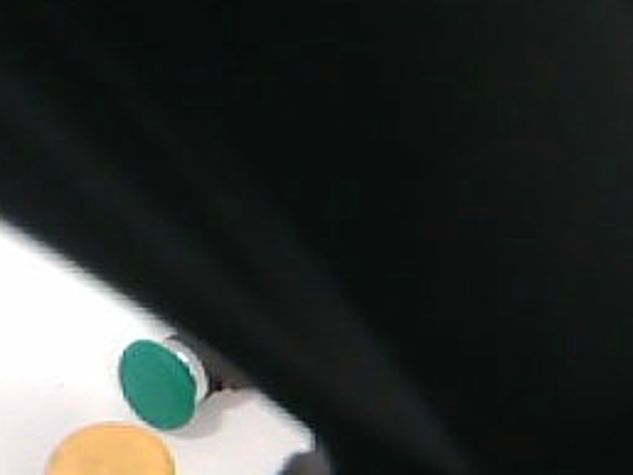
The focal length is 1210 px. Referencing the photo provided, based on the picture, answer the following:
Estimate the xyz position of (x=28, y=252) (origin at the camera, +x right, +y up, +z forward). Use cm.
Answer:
(-12.6, -0.7, 56.5)

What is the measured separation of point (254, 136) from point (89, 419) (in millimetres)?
459

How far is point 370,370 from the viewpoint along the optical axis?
0.066m

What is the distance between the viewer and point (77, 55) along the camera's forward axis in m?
0.054

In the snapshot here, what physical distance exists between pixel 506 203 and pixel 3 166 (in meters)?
0.023

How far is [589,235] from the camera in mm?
62

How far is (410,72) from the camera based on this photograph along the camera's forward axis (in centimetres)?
5.5

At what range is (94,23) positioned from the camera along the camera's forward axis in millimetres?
53

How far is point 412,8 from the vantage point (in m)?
0.053

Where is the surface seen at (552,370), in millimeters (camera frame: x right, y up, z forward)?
(13, -8, 68)

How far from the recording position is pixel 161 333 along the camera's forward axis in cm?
54.2

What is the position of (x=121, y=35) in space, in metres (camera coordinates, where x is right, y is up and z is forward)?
(-0.008, 0.009, 0.054)

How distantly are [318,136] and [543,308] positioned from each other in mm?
17

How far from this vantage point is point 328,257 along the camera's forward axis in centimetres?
6.2

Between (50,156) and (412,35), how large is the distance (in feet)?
0.054

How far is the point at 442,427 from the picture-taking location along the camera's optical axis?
69 mm
